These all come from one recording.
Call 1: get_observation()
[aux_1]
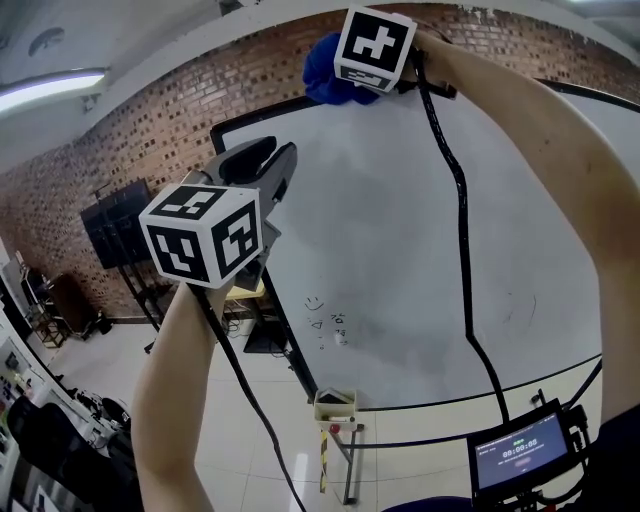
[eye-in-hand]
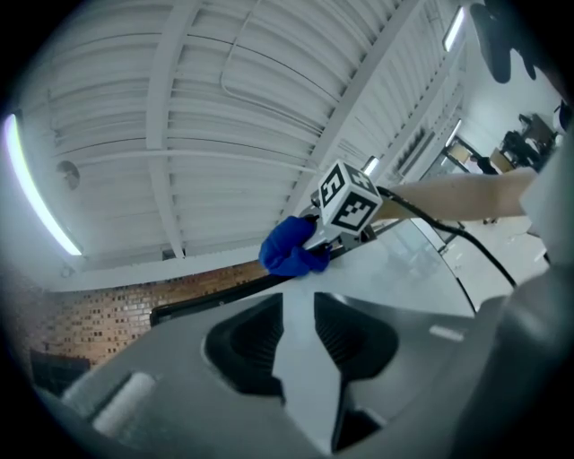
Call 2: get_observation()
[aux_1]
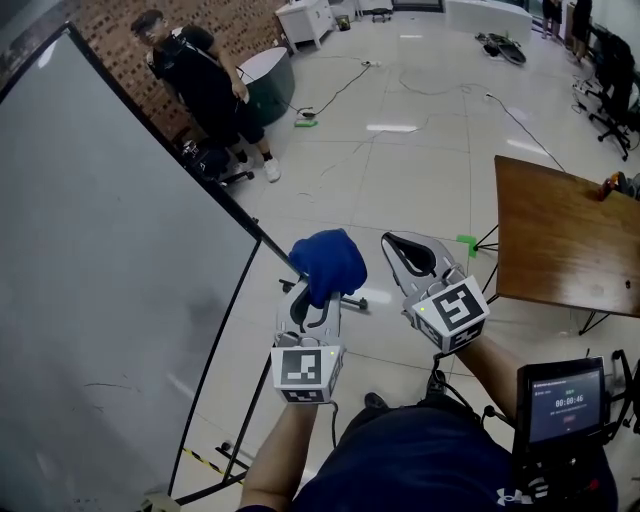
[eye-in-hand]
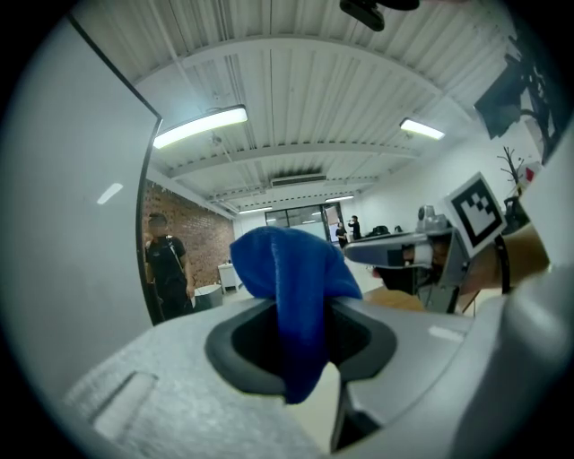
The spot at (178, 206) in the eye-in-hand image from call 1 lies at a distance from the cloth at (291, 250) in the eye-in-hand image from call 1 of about 1.51 m.
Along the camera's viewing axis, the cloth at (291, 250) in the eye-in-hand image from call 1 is 0.23 m out.
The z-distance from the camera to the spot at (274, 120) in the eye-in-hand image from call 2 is 1.74 m.
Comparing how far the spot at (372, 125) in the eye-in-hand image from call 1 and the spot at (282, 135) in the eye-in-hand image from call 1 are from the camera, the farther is the spot at (372, 125) in the eye-in-hand image from call 1.
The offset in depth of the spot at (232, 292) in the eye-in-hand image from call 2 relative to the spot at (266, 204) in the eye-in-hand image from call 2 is -1.43 m.
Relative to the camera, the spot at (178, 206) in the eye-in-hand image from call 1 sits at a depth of 1.13 m.
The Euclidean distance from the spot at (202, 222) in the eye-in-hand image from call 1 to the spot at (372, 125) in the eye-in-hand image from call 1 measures 2.69 m.
